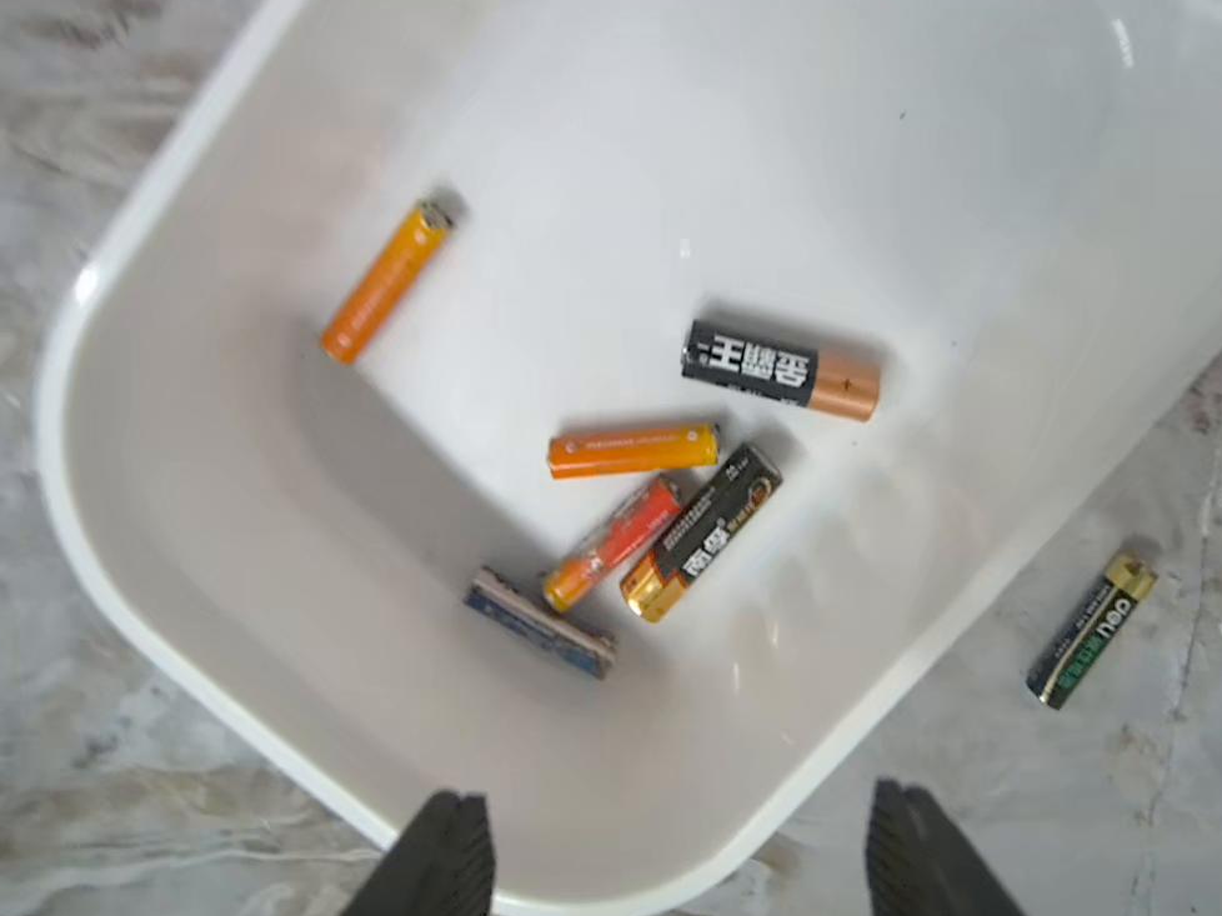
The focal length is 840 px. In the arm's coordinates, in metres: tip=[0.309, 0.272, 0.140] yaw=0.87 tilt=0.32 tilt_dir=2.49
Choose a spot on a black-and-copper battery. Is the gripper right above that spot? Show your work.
Black-and-copper battery: pixel (745, 480)
Where the gripper would land: (695, 494)
Error right in the picture ≈ 0.013 m
Error up in the picture ≈ 0.005 m
Picture right, in the arm's axes = (cos(yaw), sin(yaw)) = (cos(0.87), sin(0.87)) = (0.645, 0.764)
Picture up, in the arm's axes = (-sin(yaw), cos(yaw)) = (-0.764, 0.645)
Move = error right × picture right + error up × picture up = 0.013 × (0.645, 0.764) + 0.005 × (-0.764, 0.645) = (0.005, 0.013) m
Target = tip + move = (0.309, 0.272) + (0.005, 0.013) = (0.314, 0.285) m
Length of the move = √(0.005² + 0.013²) = 0.014 m
Lined up (within 0.02 m)? 0.014 < 0.02, so yes
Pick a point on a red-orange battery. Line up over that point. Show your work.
Red-orange battery: pixel (645, 511)
Where the gripper would land: (695, 494)
Error right in the picture ≈ -0.013 m
Error up in the picture ≈ -0.005 m
Picture right, in the arm's axes = (cos(yaw), sin(yaw)) = (cos(0.87), sin(0.87)) = (0.645, 0.764)
Picture up, in the arm's axes = (-sin(yaw), cos(yaw)) = (-0.764, 0.645)
Move = error right × picture right + error up × picture up = -0.013 × (0.645, 0.764) + (-0.005) × (-0.764, 0.645) = (-0.005, -0.013) m
Target = tip + move = (0.309, 0.272) + (-0.005, -0.013) = (0.304, 0.259) m
Length of the move = √((-0.005)² + (-0.013)²) = 0.014 m
Already lined up (within 0.02 m)? 0.014 < 0.02, so yes
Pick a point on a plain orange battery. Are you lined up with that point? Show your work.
Plain orange battery: pixel (587, 455)
Where the gripper would land: (695, 494)
Error right in the picture ≈ -0.028 m
Error up in the picture ≈ 0.009 m
Picture right, in the arm's axes = (cos(yaw), sin(yaw)) = (cos(0.87), sin(0.87)) = (0.645, 0.764)
Picture up, in the arm's axes = (-sin(yaw), cos(yaw)) = (-0.764, 0.645)
Move = error right × picture right + error up × picture up = -0.028 × (0.645, 0.764) + 0.009 × (-0.764, 0.645) = (-0.025, -0.016) m
Target = tip + move = (0.309, 0.272) + (-0.025, -0.016) = (0.284, 0.256) m
Length of the move = √((-0.025)² + (-0.016)²) = 0.030 m
Lined up (within 0.02 m)? 0.030 ≥ 0.02, so no
